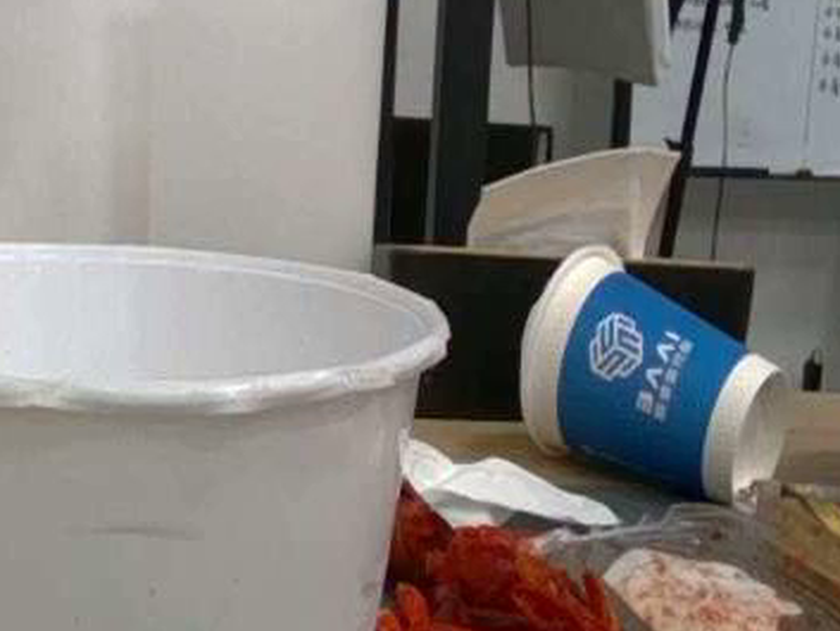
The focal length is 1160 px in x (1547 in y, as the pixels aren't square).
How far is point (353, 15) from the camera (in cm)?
73.4
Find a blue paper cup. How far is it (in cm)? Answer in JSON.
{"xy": [636, 386], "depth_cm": 59.7}
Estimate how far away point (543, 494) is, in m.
0.554
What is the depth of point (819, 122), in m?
2.669
